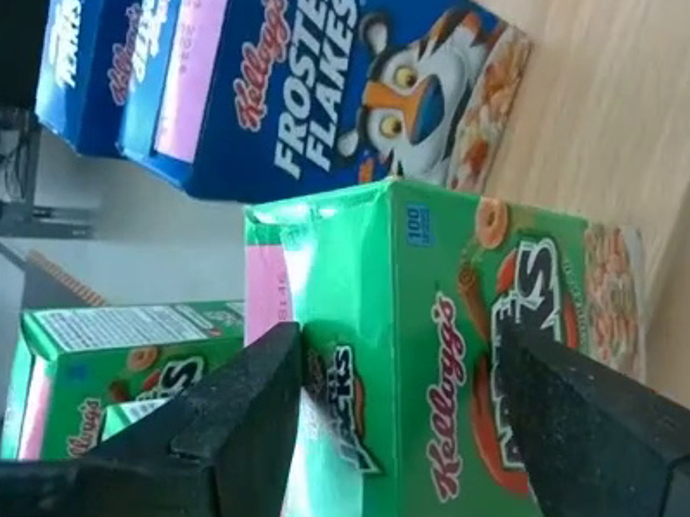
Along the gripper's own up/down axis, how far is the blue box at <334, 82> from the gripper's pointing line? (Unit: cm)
4.6 cm up

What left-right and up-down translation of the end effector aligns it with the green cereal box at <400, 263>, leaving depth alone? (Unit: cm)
0.2 cm left, 2.2 cm up

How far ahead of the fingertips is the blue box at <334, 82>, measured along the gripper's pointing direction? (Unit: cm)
5.7 cm

